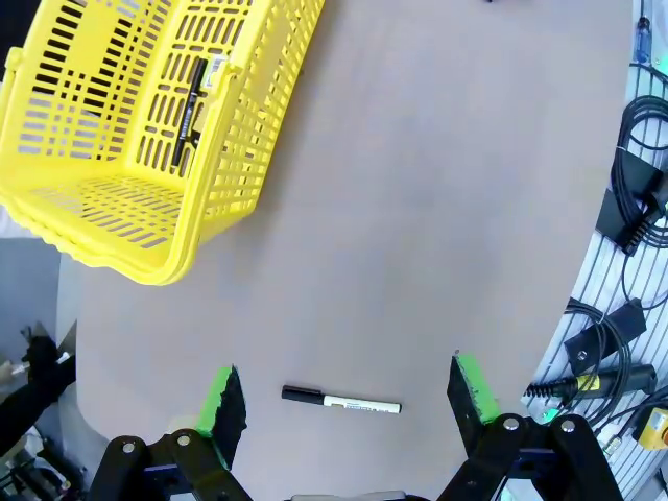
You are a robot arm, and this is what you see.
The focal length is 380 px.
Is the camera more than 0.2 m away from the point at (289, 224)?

yes

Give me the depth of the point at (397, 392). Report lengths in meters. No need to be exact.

Maybe 0.40 m.

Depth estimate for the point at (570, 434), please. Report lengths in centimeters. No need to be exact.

The camera is 8 cm from the point at (570, 434).

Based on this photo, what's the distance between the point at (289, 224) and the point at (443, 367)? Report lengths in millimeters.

They're about 226 mm apart.

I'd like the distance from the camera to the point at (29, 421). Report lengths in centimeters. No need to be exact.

Looks like 112 cm.

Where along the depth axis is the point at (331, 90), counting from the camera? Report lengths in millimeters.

I'd estimate 365 mm.

